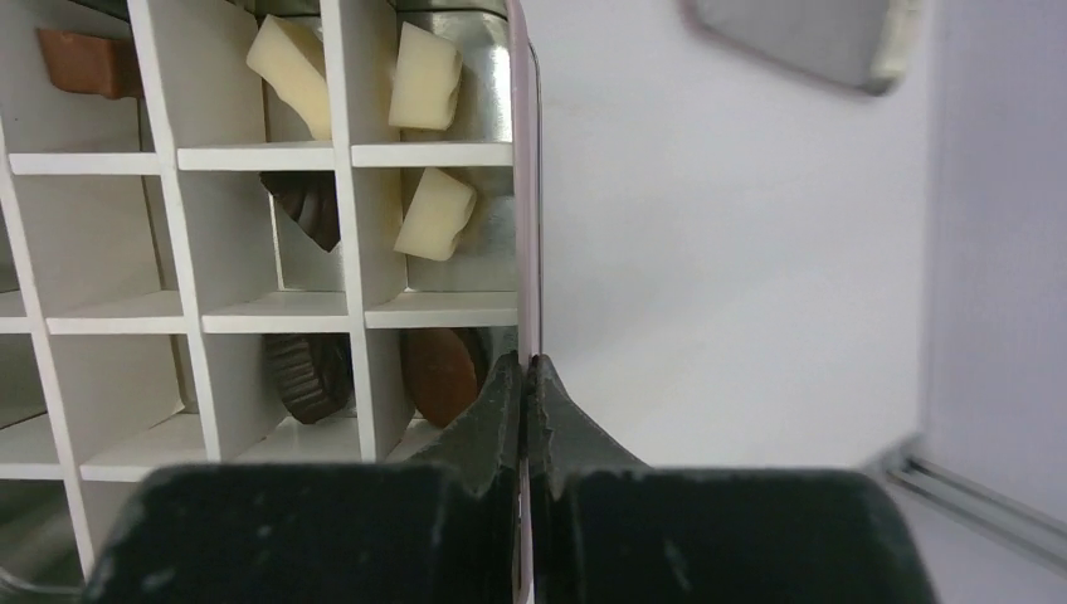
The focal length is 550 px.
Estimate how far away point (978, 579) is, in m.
0.437
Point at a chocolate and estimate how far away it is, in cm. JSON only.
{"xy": [91, 62], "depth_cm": 14.9}
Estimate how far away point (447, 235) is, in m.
0.165
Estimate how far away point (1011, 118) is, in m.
0.383
